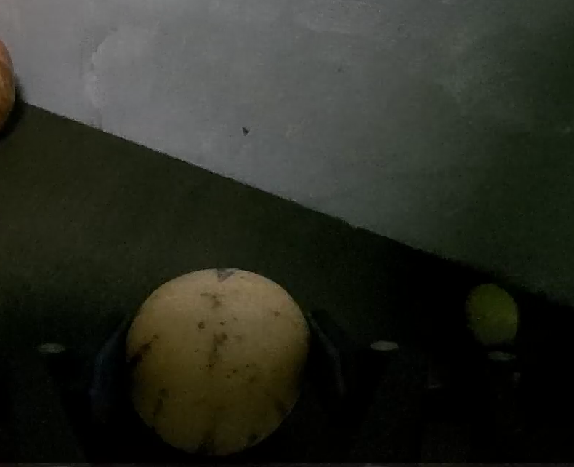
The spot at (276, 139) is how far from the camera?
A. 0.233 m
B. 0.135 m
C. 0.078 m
A
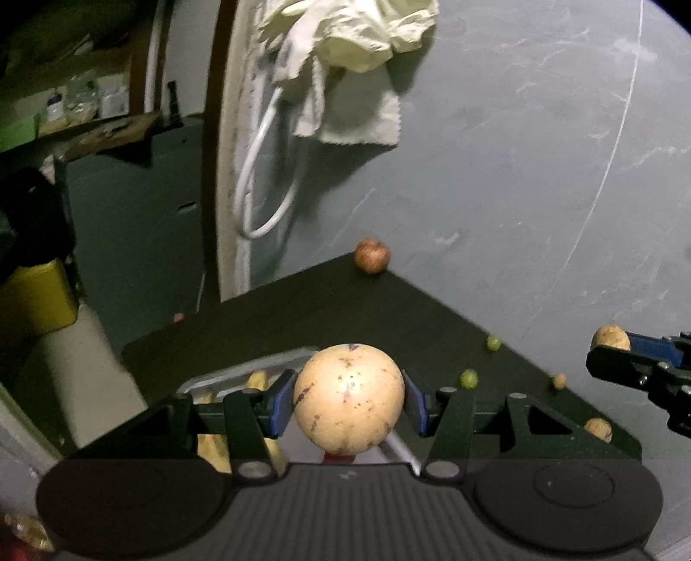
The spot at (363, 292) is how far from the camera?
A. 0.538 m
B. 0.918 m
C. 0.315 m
A
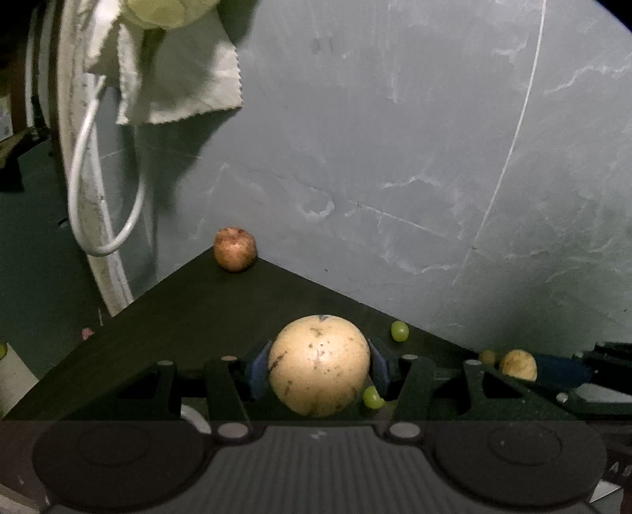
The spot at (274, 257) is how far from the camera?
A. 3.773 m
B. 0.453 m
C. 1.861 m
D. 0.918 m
B
